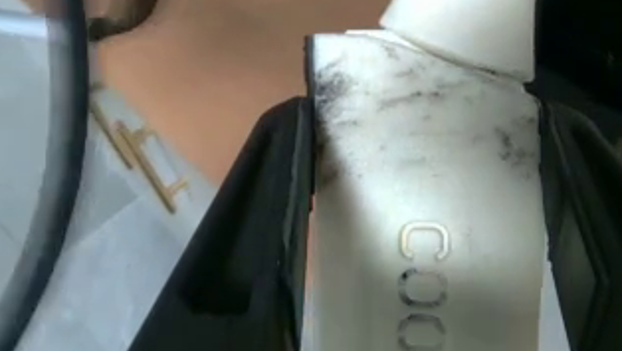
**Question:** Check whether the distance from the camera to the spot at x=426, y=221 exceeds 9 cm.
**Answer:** yes

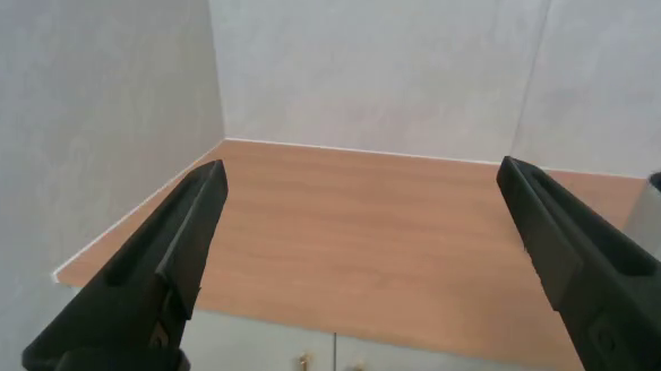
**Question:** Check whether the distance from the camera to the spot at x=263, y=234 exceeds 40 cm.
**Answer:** yes

